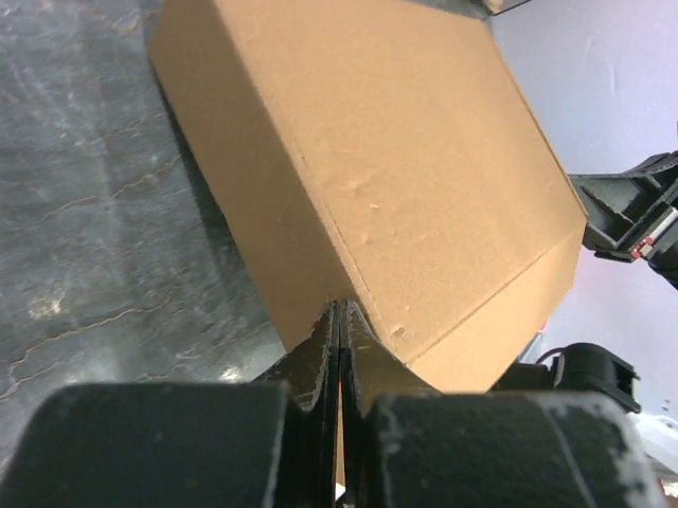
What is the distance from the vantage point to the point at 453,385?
17.5 cm

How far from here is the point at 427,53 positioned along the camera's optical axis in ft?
0.787

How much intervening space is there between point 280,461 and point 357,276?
11.1 cm

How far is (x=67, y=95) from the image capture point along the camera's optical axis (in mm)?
170

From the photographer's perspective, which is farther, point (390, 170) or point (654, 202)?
point (654, 202)

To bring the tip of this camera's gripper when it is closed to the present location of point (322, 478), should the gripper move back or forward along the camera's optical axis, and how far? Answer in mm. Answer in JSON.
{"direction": "back", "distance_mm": 82}

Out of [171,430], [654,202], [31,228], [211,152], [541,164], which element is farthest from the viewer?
[654,202]

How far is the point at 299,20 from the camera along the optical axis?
17.6cm

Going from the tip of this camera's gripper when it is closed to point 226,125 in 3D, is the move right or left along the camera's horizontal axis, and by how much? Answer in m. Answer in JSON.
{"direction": "left", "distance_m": 0.047}

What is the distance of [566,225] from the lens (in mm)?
287

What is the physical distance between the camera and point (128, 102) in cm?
19.0

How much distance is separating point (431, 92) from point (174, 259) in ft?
0.529

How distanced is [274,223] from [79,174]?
0.278 ft

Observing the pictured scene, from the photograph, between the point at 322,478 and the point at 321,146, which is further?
the point at 321,146

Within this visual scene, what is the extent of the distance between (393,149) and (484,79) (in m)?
0.143

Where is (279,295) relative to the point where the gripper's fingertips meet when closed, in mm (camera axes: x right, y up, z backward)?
(-27, 1, -31)

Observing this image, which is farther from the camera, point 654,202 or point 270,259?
point 654,202

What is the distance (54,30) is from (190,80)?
5.5cm

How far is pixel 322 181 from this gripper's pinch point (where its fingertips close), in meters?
0.047

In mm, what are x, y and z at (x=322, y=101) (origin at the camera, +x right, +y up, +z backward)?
(-9, 63, -168)

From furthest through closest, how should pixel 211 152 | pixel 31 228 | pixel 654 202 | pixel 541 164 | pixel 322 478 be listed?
pixel 654 202, pixel 541 164, pixel 211 152, pixel 31 228, pixel 322 478

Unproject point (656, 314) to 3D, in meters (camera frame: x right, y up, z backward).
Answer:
(0.519, -0.099, -0.684)

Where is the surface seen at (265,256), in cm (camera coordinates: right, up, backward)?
(-3.4, -0.1, -18.0)

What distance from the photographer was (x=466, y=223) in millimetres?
202

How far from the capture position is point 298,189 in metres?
0.151

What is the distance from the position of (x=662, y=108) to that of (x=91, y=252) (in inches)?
30.58

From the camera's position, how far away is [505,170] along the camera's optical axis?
0.830ft
